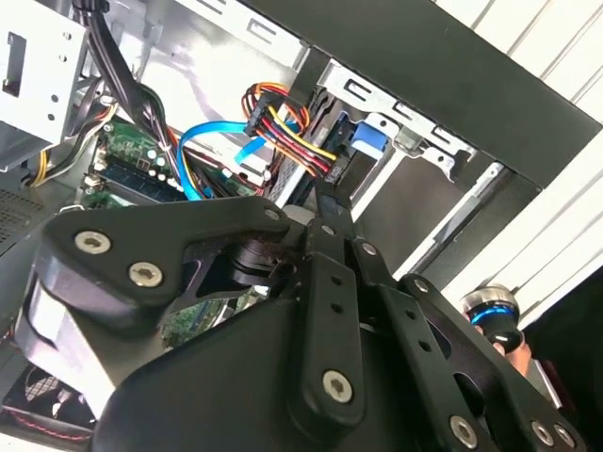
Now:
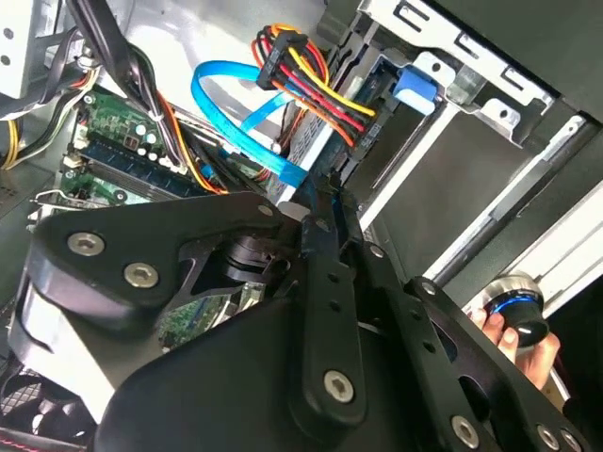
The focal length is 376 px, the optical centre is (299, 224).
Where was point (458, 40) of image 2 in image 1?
[395, 107]
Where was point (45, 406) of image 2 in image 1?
[63, 395]
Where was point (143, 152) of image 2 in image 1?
[153, 173]
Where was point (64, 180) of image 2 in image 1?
[84, 195]
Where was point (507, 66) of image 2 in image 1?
[435, 126]
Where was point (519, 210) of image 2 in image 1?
[455, 235]
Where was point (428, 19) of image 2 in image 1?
[370, 92]
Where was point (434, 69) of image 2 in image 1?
[382, 125]
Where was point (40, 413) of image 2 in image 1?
[59, 402]
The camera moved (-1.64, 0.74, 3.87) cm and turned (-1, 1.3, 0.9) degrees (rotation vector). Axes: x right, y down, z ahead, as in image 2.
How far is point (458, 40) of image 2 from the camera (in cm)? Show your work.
Same point in image 1: (395, 107)
Lens distortion: small
Corrected for the turn = (395, 107) rotated by (1, -1.3, -0.9) degrees = (385, 99)
Disparity in x = 385 − 458 = -73 px
Pixels from centre = 385 − 299 = 86 px
Depth = (focal length × move right − pixels from centre × move ahead) ÷ disparity = (376 × (-1.64) − 86 × 3.87) ÷ (-73) = (-616.64 − 332.82) ÷ (-73) = -949.46 ÷ (-73) = 13.0 cm
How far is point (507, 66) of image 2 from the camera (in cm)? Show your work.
Same point in image 1: (435, 126)
Lens distortion: small
Corrected for the turn = (435, 126) rotated by (1, -1.3, -0.9) degrees = (424, 118)
Disparity in x = 424 − 507 = -83 px
Pixels from centre = 424 − 299 = 125 px
Depth = (focal length × move right − pixels from centre × move ahead) ÷ disparity = (376 × (-1.64) − 125 × 3.87) ÷ (-83) = (-616.64 − 483.75) ÷ (-83) = -1100.39 ÷ (-83) = 13.3 cm
